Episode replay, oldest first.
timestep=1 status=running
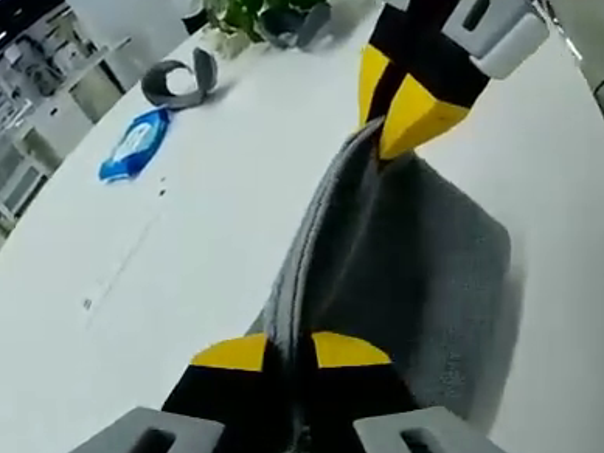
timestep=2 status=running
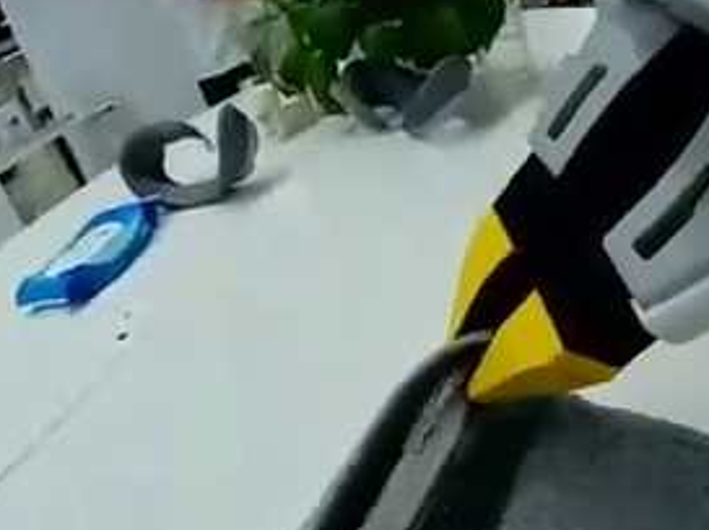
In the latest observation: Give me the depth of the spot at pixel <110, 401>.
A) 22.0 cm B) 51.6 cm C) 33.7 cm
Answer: C
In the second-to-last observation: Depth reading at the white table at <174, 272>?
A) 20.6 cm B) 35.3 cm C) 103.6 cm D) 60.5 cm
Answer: B
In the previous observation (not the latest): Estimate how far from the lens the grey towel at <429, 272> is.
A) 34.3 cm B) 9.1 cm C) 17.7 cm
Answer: C
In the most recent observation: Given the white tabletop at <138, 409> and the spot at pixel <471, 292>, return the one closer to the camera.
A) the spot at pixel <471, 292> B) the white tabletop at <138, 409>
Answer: A
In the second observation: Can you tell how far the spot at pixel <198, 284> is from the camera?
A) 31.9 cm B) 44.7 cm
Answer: B
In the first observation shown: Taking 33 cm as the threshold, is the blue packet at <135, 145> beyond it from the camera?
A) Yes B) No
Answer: A
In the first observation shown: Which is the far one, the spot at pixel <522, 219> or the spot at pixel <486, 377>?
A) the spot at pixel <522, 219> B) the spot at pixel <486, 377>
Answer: A
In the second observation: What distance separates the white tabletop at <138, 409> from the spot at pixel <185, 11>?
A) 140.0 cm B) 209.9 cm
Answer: A
